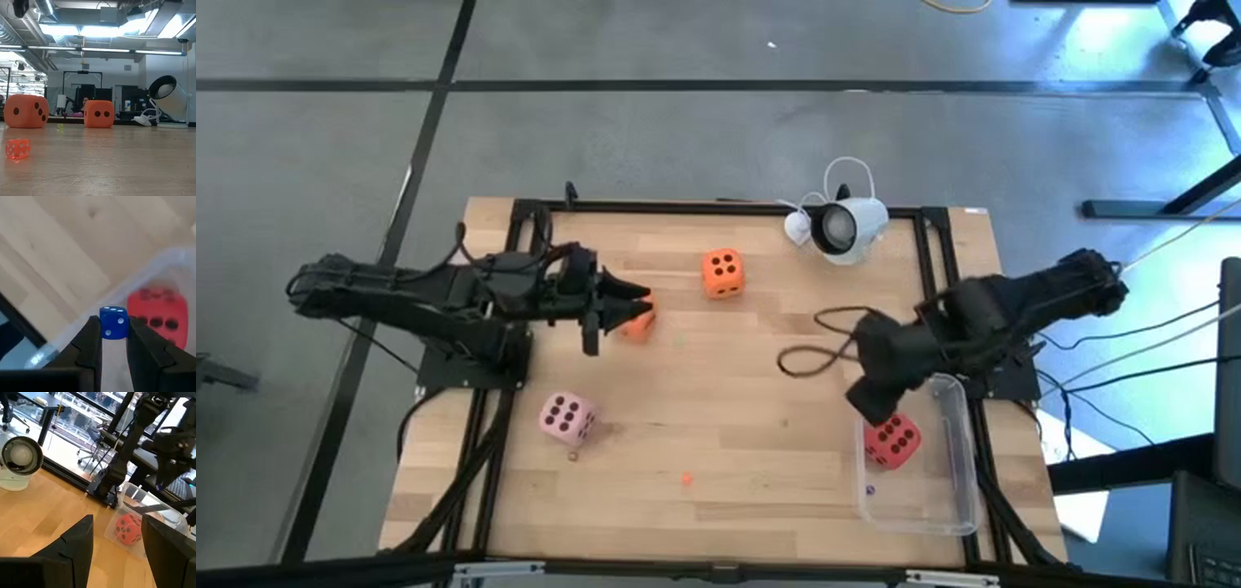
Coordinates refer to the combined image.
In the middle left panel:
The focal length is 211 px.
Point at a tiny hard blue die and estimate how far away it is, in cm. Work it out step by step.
Pixel: (114, 323)
Endpoints: (101, 323), (129, 323)
Apparent size = 129 − 101 = 28 px
Physical size ≈ 1.3 cm
Depth = focal length × physical size ÷ apparent size = 211 × 1.3 ÷ 28 = 9.8 cm
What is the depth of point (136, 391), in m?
0.08
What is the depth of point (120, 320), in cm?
9.9
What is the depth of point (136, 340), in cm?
8.2
